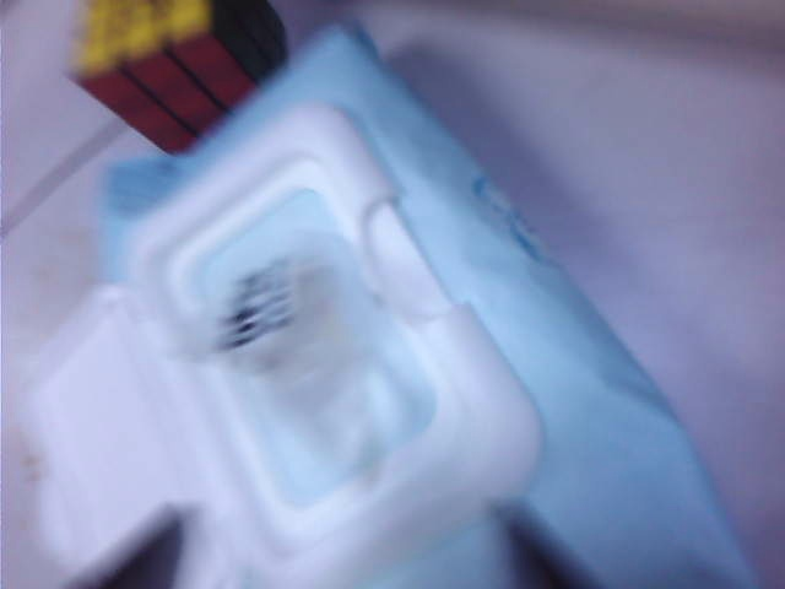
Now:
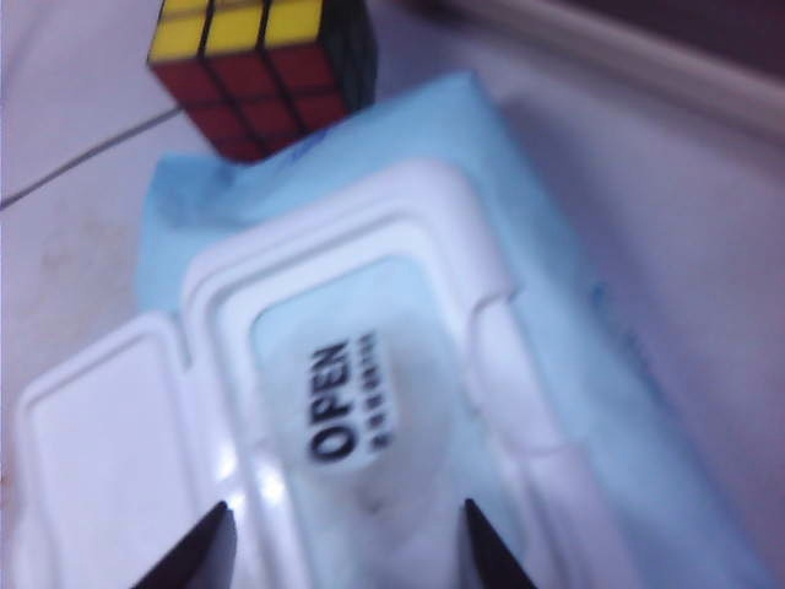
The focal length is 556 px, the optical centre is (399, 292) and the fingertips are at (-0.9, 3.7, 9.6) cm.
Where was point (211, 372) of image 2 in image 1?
[161, 317]
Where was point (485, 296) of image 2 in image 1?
[368, 203]
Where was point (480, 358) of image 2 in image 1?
[375, 256]
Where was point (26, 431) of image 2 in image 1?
[27, 410]
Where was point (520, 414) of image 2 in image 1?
[413, 292]
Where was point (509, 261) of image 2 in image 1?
[391, 173]
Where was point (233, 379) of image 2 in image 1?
[180, 319]
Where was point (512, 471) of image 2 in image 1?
[414, 338]
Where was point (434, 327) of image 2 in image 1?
[333, 238]
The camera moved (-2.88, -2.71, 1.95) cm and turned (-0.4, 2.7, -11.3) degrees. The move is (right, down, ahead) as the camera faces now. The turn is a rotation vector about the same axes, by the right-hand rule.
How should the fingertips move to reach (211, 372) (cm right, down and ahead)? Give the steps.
Match in image 1: (161, 317)
Lens distortion: small
Without the rotation = (161, 317) rotated by (0.4, -2.7, 11.3) degrees = (130, 263)
Shift in y = 263 - 372 = -109 px
Pixels from centre = 263 - 292 = -29 px
Depth = (focal length * move down - pixels from centre * move ahead) / shift = (556 * (-2.71) - (-29) * 1.95) / (-109) = (-1506.76 - (-56.55)) / (-109) = -1450.21 / (-109) = 13.3 cm
Right of the camera = (x - centre x) * depth / focal length = (211 - 399) * 13.3 / 556 = -4.5 cm
Down from the camera = (y - centre y) * depth / focal length = (372 - 292) * 13.3 / 556 = 1.9 cm
From the fingertips = (right, down, depth) - fingertips = (-4.5, 1.9, 13.3) - (-0.9, 3.7, 9.6) = (-3.6, -1.8, 3.7) cm
Would closing now pinch that exact spot? no
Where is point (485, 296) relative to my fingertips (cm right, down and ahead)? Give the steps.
Match in image 1: (368, 203)
Lens distortion: small
Without the rotation = (368, 203) rotated by (0.4, -2.7, 11.3) degrees = (360, 192)
Shift in x = 360 - 485 = -125 px
Pixels from centre = 360 - 399 = -39 px
Depth = (focal length * move right - pixels from centre * move ahead) / shift = (556 * (-2.88) - (-39) * 1.95) / (-125) = (-1601.28 - (-76.05)) / (-125) = -1525.23 / (-125) = 12.2 cm
Right of the camera = (x - centre x) * depth / focal length = (485 - 399) * 12.2 / 556 = 1.9 cm
Down from the camera = (y - centre y) * depth / focal length = (296 - 292) * 12.2 / 556 = 0.1 cm
From the fingertips = (right, down, depth) - fingertips = (1.9, 0.1, 12.2) - (-0.9, 3.7, 9.6) = (2.8, -3.6, 2.6) cm
Would closing now pinch that exact spot? no
